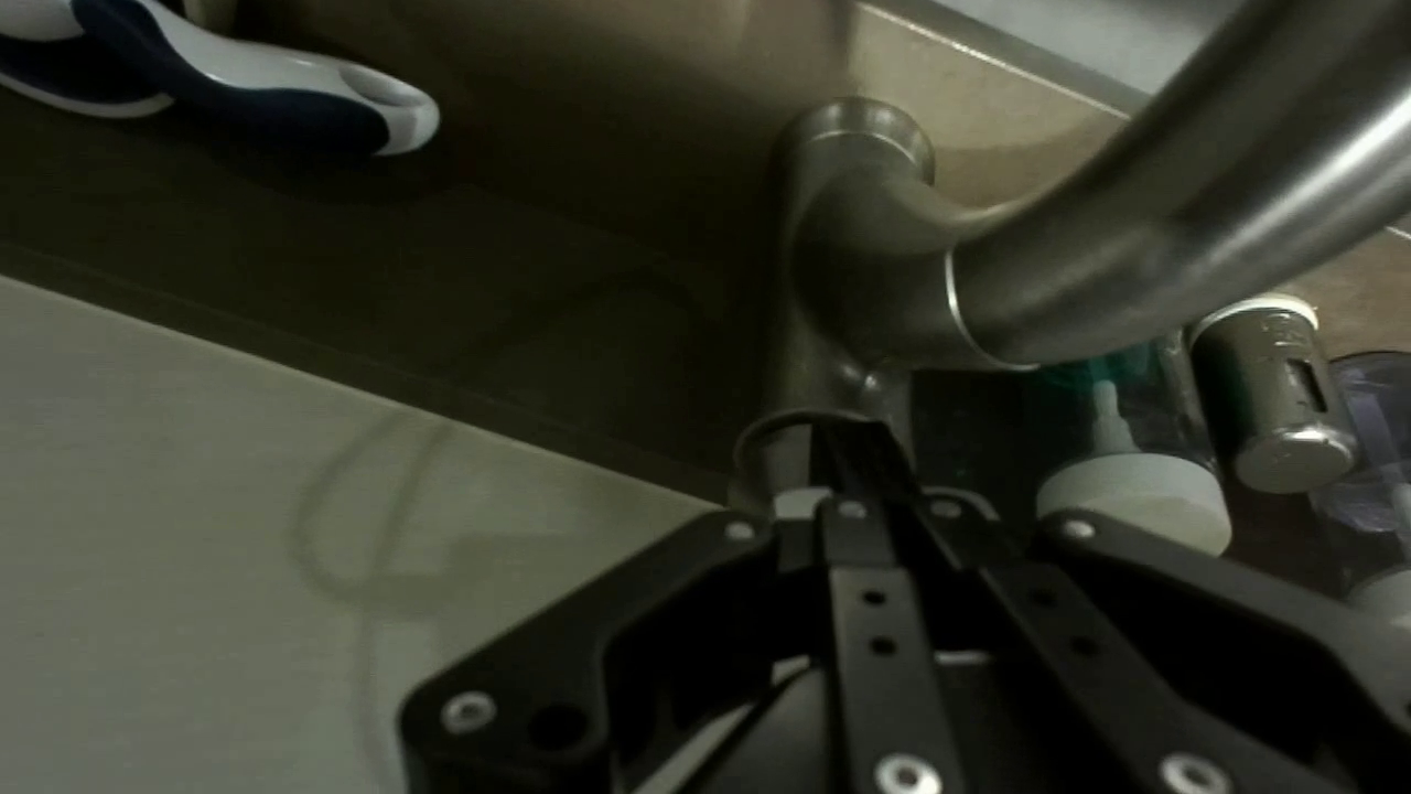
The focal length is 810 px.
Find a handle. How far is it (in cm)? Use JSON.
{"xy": [311, 100], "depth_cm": 26.7}
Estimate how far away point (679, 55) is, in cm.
28.9
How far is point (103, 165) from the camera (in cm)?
30.1
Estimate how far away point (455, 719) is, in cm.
8.4
